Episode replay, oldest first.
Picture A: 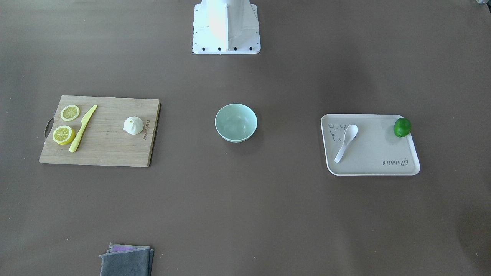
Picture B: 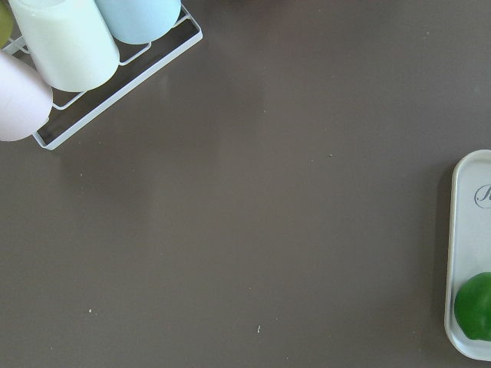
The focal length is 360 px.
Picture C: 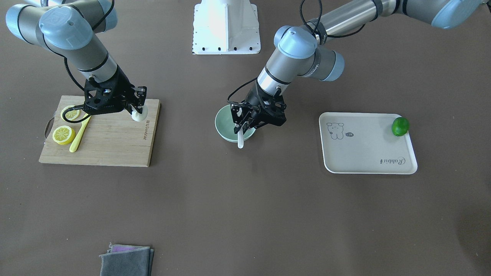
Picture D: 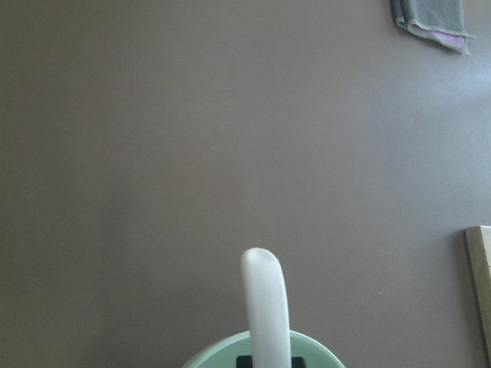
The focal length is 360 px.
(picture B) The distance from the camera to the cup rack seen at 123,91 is 41.3cm.
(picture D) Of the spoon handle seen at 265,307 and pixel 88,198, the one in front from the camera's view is the spoon handle seen at 265,307.
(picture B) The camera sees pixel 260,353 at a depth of 38.0cm.
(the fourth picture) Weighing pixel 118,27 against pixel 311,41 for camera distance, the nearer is pixel 118,27.
